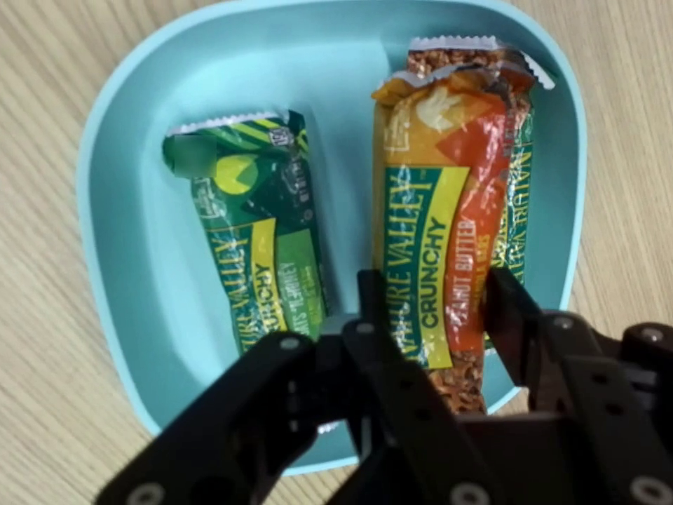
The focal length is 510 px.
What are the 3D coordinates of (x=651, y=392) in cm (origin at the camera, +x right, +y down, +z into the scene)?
(7.3, 3.2, 11.8)

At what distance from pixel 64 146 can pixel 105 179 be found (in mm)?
27

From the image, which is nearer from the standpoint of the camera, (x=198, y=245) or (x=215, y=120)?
(x=215, y=120)

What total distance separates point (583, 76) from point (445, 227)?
125 millimetres

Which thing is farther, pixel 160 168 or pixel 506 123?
pixel 160 168

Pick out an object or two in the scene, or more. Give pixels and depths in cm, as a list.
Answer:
- tray (98, 231): 16.5 cm
- orange peanut butter granola bar (442, 203): 14.5 cm
- green-wrapped bar (522, 182): 19.5 cm

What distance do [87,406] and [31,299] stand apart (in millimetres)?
53

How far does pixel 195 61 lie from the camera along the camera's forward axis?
17.3 cm

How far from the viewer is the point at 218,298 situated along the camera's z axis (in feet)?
0.699

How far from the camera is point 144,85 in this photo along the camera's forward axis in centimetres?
16.2

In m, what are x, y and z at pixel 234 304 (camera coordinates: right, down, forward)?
(-0.036, 0.019, 0.183)

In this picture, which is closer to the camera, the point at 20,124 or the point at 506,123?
the point at 506,123

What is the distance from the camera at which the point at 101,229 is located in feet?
0.547

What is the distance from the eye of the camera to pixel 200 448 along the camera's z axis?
8.7 centimetres

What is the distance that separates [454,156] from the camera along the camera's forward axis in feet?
0.463

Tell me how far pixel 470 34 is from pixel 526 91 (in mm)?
29

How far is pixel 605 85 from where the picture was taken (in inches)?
8.82

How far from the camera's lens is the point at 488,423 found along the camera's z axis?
0.306 feet
